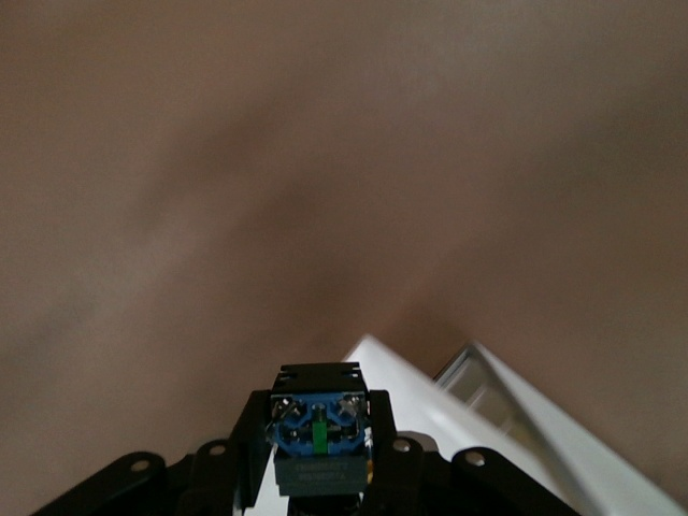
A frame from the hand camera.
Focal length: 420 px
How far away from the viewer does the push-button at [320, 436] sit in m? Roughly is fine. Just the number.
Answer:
0.14
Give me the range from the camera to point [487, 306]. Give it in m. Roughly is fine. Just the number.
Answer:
0.50
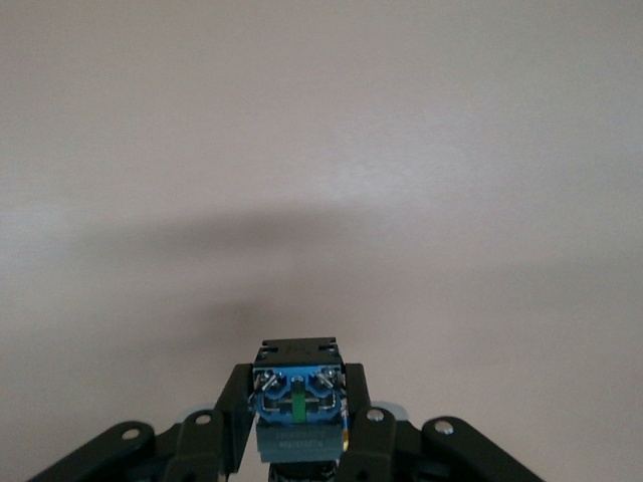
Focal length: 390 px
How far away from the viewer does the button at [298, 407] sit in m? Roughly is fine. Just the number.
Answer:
0.14
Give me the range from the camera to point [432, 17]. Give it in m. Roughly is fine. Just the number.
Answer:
0.29
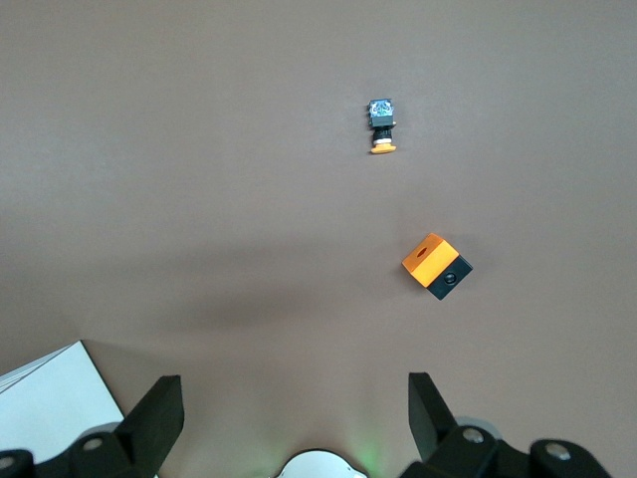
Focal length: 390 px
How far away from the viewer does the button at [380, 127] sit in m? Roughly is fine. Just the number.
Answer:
0.60
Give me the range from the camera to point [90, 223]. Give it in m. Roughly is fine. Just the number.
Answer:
0.65
